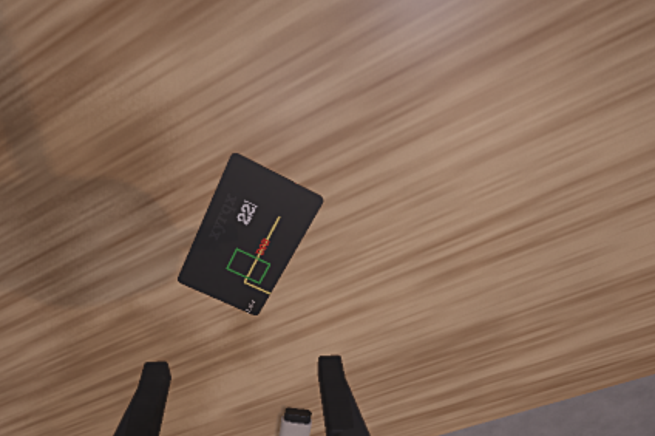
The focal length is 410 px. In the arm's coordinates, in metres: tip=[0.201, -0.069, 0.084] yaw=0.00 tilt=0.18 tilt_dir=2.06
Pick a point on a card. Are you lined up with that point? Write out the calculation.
Card: pixel (247, 234)
Going straight down, the gripper lands at: (266, 246)
Gap right in the picture ≈ -0.010 m
Gap up in the picture ≈ 0.007 m
Picture right, in the arm's axes = (cos(yaw), sin(yaw)) = (cos(0.00), sin(0.00)) = (1.000, 0.000)
Picture up, in the arm's axes = (-sin(yaw), cos(yaw)) = (0.000, 1.000)
Move = gap right * picture right + gap up * picture up = -0.010 * (1.000, 0.000) + 0.007 * (0.000, 1.000) = (-0.010, 0.007) m
Goal = tip + move = (0.201, -0.069) + (-0.010, 0.007) = (0.191, -0.062) m
Length of the move = sqrt((-0.010)^2 + 0.007^2) = 0.012 m
Lined up (within 0.02 m)? 0.012 < 0.02, so yes
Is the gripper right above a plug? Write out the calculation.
Plug: pixel (294, 430)
Going straight down, the gripper lands at: (266, 246)
Gap right in the picture ≈ 0.017 m
Gap up in the picture ≈ -0.139 m
Picture right, in the arm's axes = (cos(yaw), sin(yaw)) = (cos(0.00), sin(0.00)) = (1.000, 0.000)
Picture up, in the arm's axes = (-sin(yaw), cos(yaw)) = (0.000, 1.000)
Move = gap right * picture right + gap up * picture up = 0.017 * (1.000, 0.000) + (-0.139) * (0.000, 1.000) = (0.017, -0.139) m
Goal = tip + move = (0.201, -0.069) + (0.017, -0.139) = (0.218, -0.208) m
Length of the move = sqrt(0.017^2 + (-0.139)^2) = 0.140 m
Lined up (within 0.02 m)? 0.140 >= 0.02, so no
